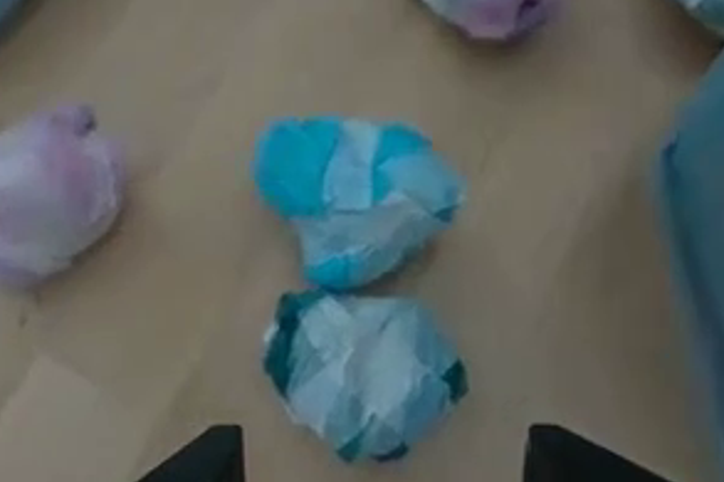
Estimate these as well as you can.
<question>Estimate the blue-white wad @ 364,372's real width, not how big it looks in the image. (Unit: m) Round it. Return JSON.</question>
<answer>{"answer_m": 0.05}</answer>
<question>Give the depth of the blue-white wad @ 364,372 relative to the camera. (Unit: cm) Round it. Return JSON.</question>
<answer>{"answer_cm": 21}</answer>
